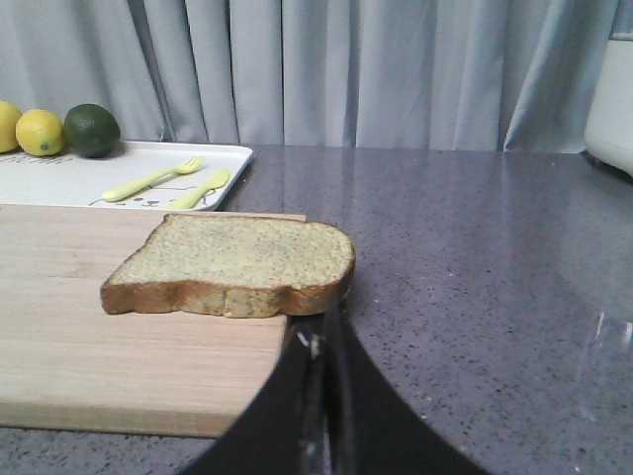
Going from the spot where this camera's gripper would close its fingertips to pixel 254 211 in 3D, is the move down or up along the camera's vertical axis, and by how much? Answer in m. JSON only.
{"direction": "up", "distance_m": 0.047}

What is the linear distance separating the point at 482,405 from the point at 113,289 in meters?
0.20

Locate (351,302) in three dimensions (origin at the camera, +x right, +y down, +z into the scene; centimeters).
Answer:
(2.6, 5.2, 32.9)

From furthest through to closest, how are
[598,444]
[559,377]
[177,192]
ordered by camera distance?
[177,192], [559,377], [598,444]

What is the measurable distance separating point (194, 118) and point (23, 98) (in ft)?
0.88

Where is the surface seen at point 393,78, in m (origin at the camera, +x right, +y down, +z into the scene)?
(0.117, -0.216, 0.718)

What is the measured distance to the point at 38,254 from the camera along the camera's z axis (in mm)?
347

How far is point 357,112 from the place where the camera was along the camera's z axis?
0.76m

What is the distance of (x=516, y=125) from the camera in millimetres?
730

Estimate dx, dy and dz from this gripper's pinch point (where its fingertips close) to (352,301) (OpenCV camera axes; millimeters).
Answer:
(24, 19, 214)

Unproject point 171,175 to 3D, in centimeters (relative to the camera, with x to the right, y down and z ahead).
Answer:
(-16.9, -6.0, 58.0)

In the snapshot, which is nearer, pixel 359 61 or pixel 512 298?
pixel 512 298

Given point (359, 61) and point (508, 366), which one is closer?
point (508, 366)

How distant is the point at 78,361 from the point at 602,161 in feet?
2.14

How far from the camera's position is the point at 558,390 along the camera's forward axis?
9.92 inches

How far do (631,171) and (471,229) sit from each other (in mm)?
263

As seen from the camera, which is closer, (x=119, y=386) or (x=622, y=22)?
(x=119, y=386)

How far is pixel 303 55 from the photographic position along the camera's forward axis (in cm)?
72.6

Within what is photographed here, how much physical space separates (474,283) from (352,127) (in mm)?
465

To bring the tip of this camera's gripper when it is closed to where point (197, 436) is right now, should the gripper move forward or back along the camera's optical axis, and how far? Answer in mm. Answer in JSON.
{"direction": "forward", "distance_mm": 101}

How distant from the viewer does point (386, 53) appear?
700 millimetres

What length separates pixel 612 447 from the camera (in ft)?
0.71

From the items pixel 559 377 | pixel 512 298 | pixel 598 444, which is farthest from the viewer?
pixel 512 298

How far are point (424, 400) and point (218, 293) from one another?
4.86 inches

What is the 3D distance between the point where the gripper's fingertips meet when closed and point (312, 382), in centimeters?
3.1

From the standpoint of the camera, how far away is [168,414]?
0.697 feet

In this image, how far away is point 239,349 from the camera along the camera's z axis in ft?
0.82
